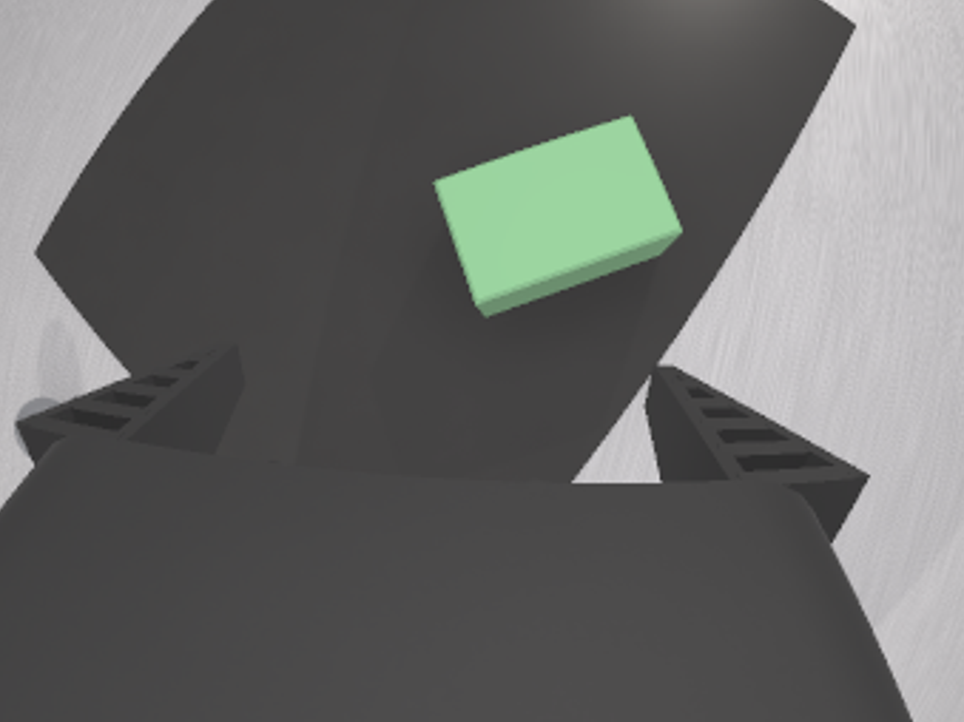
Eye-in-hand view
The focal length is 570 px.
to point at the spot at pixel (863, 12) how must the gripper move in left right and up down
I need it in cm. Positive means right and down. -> 24.1, -11.4
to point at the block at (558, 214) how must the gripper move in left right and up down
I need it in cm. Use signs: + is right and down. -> 3.6, -0.6
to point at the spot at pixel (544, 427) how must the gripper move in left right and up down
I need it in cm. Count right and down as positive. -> 3.4, 9.1
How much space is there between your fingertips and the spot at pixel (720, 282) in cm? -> 17.9
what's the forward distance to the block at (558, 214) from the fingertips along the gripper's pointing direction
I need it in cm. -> 10.5
